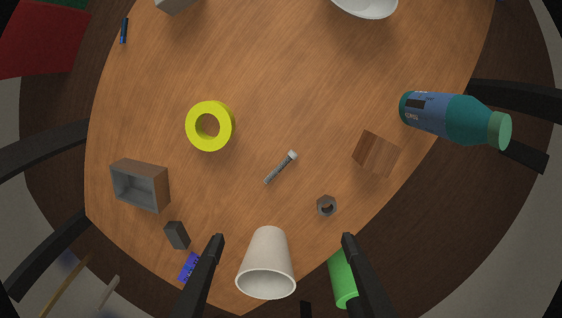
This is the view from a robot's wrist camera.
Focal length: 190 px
- Is the block at (376,154) within a radius of 0.2 m around the gripper fingertips? Yes or no?
- yes
- Does the block at (177,235) lie on the left-hand or right-hand side of the gripper?
- left
- to reach the bottle at (456,118) the gripper should move how much each direction in its frame
Give it in metres.
- 0.152 m to the right, 0.088 m up, 0.025 m forward
